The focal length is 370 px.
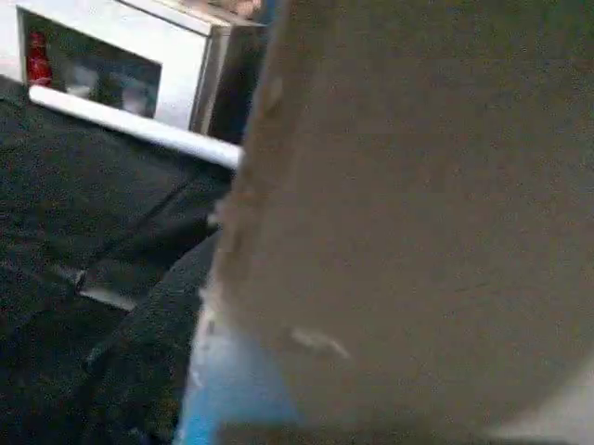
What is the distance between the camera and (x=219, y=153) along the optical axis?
53.3cm

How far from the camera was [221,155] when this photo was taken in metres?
0.533

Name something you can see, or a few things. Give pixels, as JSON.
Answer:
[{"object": "white leg", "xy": [130, 124]}, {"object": "cabinet", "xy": [111, 59]}]
